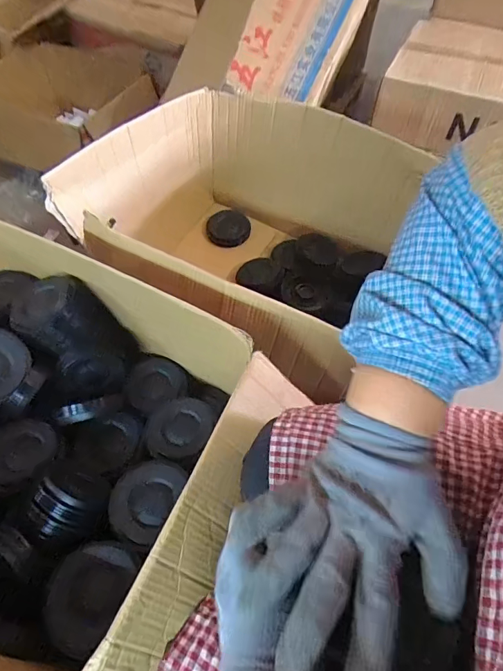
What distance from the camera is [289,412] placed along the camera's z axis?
42.1cm

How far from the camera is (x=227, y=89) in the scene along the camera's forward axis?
899mm

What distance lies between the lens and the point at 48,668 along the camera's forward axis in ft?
1.546

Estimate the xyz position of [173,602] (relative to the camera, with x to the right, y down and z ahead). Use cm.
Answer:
(-8.5, 28.8, 44.2)

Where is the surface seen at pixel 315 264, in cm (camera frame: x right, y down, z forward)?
(16.7, -18.7, 106.0)

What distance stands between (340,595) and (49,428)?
59.5cm

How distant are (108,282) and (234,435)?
1.114 feet

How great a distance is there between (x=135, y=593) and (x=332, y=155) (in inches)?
36.94

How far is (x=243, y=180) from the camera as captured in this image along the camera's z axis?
109.8 centimetres

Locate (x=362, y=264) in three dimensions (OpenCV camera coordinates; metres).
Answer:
(0.283, -0.180, 1.030)

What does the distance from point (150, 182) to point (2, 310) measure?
476 millimetres

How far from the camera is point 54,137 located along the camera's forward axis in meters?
1.535

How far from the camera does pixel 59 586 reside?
19.59 inches

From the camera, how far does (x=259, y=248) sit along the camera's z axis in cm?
119.5

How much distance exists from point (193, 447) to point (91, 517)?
0.583 feet

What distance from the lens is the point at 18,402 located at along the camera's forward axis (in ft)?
2.194

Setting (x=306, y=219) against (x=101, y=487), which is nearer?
(x=101, y=487)

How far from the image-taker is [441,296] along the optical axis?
26.9 centimetres

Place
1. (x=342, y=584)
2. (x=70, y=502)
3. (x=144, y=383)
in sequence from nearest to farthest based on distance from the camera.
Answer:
(x=342, y=584)
(x=70, y=502)
(x=144, y=383)

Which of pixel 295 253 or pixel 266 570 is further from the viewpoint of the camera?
pixel 295 253

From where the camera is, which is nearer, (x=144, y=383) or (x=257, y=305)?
(x=257, y=305)

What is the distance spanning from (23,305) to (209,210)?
0.674 meters

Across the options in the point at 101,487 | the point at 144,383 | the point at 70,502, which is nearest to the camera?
the point at 70,502
